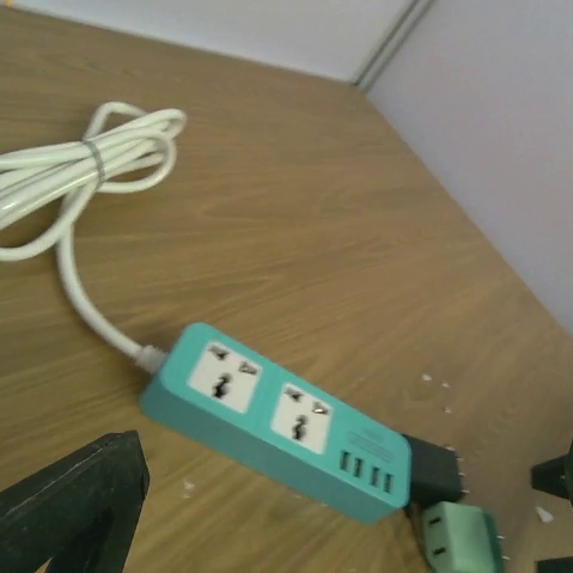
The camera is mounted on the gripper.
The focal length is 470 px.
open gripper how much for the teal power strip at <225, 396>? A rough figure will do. Roughly 6 cm
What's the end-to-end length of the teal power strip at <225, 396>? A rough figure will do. Roughly 16 cm
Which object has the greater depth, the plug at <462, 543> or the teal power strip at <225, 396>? The plug
